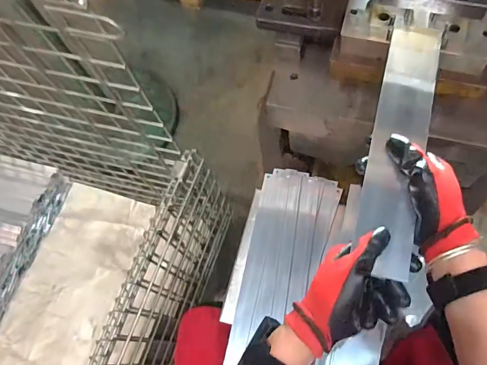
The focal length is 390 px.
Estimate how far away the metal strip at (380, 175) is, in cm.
44.6
